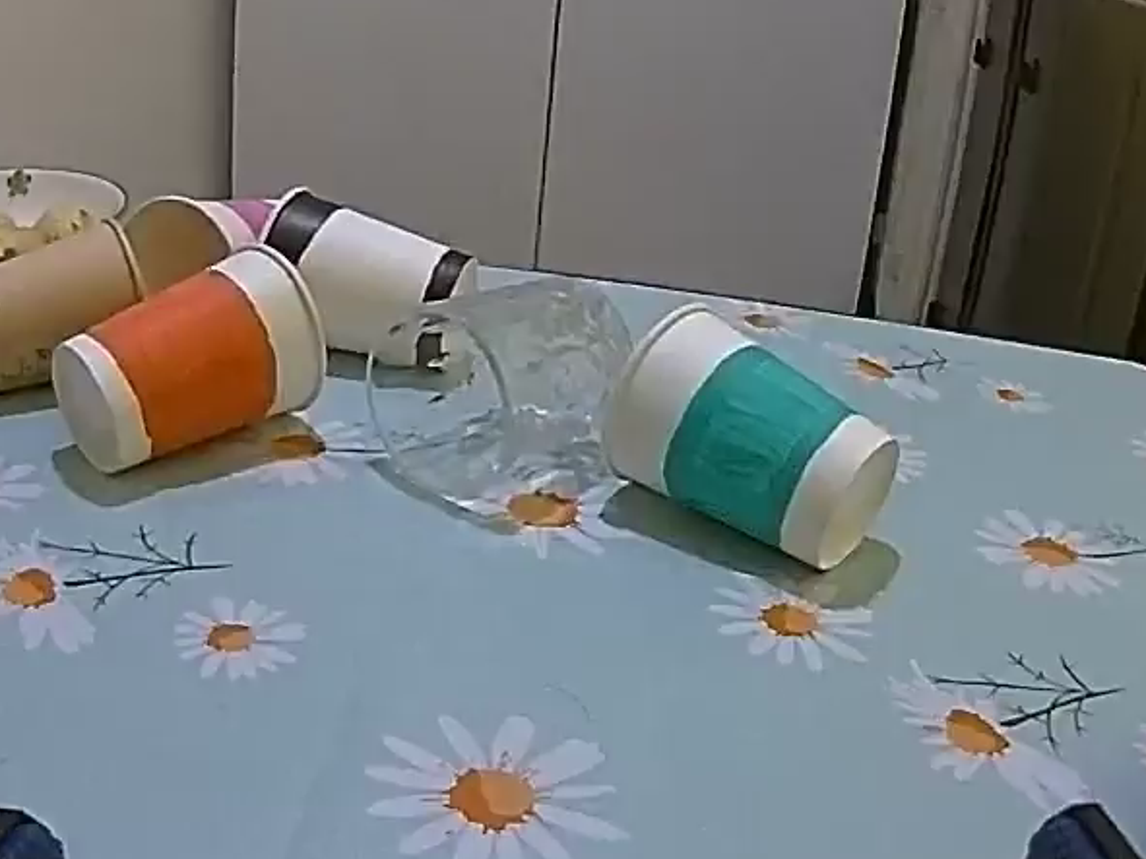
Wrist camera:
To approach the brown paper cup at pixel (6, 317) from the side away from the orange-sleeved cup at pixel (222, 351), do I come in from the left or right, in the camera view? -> left
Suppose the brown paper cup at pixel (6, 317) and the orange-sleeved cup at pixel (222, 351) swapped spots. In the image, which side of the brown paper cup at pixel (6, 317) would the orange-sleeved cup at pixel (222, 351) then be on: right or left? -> left
